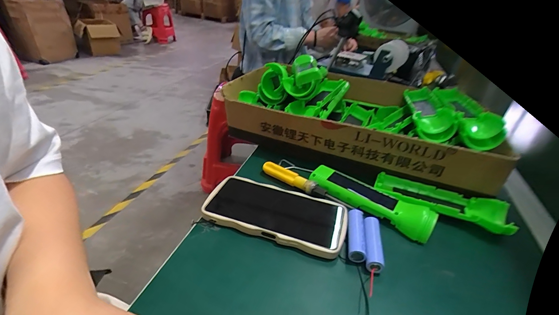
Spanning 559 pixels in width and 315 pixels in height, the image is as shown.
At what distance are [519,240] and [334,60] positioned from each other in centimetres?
54.0

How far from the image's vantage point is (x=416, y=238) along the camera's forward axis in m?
0.322

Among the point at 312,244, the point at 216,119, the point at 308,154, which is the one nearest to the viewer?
the point at 312,244

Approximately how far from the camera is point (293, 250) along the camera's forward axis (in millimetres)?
308

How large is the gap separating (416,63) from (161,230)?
1.157 meters

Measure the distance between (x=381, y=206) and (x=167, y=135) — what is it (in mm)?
1895

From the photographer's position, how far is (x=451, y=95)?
1.522ft

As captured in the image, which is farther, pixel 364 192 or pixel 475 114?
pixel 475 114

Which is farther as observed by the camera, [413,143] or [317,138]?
[317,138]

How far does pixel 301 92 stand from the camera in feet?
1.502

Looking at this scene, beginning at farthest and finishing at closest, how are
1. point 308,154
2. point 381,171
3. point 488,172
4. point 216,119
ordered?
1. point 216,119
2. point 308,154
3. point 381,171
4. point 488,172

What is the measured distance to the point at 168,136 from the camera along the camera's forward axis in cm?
198.2

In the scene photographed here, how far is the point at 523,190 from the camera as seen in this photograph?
438 millimetres

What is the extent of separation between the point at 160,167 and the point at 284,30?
1139 millimetres

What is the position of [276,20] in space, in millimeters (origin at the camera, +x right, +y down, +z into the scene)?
(-10, -511, 1043)

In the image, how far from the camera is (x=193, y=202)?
1429 millimetres

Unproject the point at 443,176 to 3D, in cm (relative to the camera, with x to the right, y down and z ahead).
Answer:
(22.1, 2.5, 37.5)

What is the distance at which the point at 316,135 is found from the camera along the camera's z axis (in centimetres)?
41.8

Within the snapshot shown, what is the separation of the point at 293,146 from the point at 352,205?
14.2cm

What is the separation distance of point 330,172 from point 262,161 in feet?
0.387

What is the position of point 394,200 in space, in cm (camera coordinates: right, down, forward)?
(14.8, 5.5, 35.9)

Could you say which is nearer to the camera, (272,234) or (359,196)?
(272,234)

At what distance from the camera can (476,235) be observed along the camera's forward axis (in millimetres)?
338
